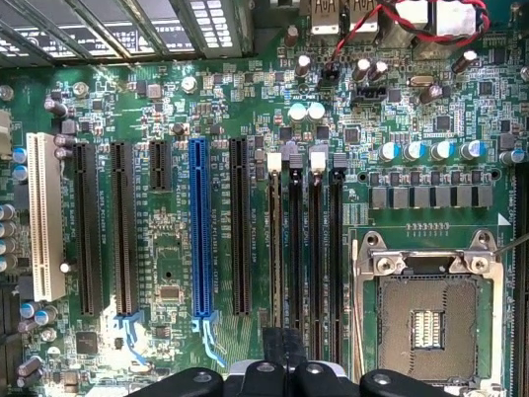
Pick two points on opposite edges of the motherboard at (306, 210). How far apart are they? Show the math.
Physical span: about 26.5 cm
Opposite edges: (8, 221), (516, 203)
Span in pixels = sqrt((516 - 8)^2 + (221 - 203)^2) = 508 px
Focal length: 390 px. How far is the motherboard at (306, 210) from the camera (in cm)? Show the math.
Distance from the camera = focal length * physical span / span in pixels = 390 * 26.5 / 508 = 20.3 cm
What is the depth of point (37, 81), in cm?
20.3
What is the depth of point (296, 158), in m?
0.18
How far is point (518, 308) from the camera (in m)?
0.20
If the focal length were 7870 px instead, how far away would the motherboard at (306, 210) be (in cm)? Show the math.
Distance from the camera = focal length * physical span / span in pixels = 7870 * 26.5 / 508 = 410.5 cm
